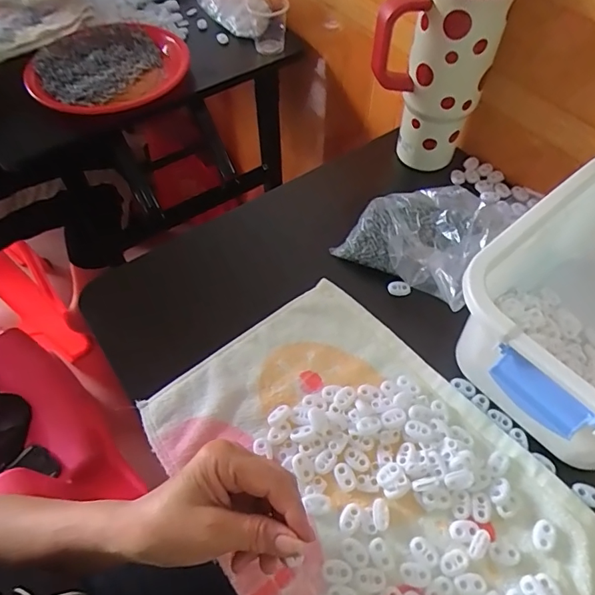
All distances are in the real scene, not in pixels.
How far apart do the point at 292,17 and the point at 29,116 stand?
44.3 cm

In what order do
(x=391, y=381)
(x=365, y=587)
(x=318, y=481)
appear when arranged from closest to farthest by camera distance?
(x=365, y=587) → (x=318, y=481) → (x=391, y=381)

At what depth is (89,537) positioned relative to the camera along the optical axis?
1.033 ft

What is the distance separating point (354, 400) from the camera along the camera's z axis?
404 mm

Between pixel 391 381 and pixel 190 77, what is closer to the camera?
pixel 391 381

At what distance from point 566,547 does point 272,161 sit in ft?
2.783

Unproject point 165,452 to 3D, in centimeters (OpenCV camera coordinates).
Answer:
(-11.1, 13.0, 39.0)

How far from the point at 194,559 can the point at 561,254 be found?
17.69 inches

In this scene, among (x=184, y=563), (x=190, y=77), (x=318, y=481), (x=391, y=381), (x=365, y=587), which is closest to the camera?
(x=184, y=563)

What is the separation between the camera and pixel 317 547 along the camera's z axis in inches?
13.76

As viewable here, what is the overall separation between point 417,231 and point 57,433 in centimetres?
78.9

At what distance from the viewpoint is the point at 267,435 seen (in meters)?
0.393

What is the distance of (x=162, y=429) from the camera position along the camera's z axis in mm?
400

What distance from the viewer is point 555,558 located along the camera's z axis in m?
0.344

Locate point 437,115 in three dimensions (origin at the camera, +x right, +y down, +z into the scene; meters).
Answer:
(0.157, -0.205, 0.523)

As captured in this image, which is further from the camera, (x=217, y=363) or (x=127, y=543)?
(x=217, y=363)

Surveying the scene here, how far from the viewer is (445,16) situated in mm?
436

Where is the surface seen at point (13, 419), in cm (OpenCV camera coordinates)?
(-52.6, 22.6, 86.3)

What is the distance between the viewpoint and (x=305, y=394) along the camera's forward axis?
0.417 m

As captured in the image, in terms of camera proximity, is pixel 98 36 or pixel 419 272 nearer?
pixel 419 272

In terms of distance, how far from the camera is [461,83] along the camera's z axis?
486 mm

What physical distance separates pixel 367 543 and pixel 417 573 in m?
0.039

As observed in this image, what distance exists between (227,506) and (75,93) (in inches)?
25.60
